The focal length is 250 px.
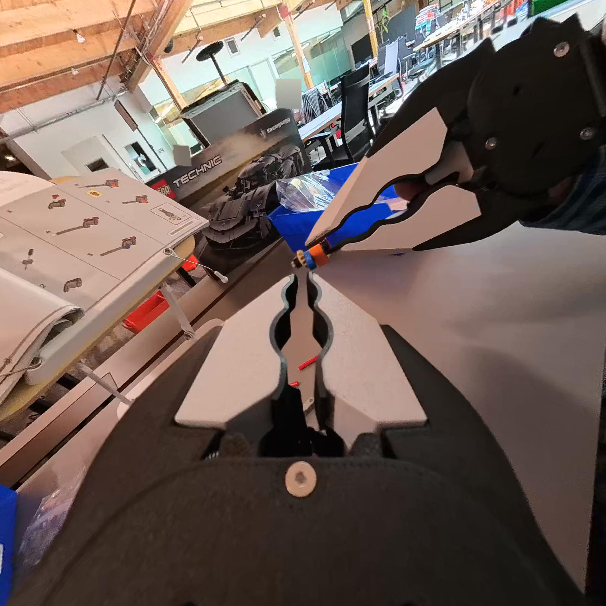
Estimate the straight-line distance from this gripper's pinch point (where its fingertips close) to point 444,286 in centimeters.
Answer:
27.1

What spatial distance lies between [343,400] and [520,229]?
1.448 ft

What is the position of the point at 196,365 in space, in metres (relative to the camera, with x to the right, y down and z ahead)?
(-0.033, 0.019, 0.079)

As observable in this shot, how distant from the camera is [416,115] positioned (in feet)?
0.447

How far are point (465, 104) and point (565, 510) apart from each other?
0.254 m

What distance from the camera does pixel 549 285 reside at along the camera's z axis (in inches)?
11.13

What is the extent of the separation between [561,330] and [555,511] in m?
0.158

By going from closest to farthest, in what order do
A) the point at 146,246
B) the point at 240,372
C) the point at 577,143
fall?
the point at 240,372, the point at 577,143, the point at 146,246

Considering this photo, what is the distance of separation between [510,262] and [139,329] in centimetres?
229.1

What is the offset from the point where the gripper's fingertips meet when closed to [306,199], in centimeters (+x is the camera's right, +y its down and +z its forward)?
(0.7, -19.2, 36.1)

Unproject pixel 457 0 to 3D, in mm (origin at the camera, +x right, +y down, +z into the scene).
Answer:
(2681, -5260, 4421)

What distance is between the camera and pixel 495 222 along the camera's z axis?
0.146 meters

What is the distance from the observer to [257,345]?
0.086 m

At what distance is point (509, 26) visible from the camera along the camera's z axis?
5.202ft

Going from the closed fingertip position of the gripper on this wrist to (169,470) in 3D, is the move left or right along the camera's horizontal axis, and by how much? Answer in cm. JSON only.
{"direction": "left", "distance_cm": 2.9}

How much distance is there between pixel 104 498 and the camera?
5.0cm

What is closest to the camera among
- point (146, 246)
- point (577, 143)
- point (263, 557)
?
point (263, 557)

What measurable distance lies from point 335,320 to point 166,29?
272.46 inches

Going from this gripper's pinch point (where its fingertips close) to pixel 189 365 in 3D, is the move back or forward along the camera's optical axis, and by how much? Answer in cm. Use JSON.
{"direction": "back", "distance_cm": 7.3}

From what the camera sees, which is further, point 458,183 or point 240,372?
point 458,183

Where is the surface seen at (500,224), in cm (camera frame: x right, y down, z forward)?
(11.4, -4.5, 14.6)

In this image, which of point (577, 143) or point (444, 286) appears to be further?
point (444, 286)

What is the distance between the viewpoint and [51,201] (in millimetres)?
358

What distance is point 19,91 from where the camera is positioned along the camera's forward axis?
465.8cm

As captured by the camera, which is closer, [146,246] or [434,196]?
[434,196]

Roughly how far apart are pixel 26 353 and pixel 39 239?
0.170 m

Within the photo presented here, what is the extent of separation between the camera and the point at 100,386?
1.711ft
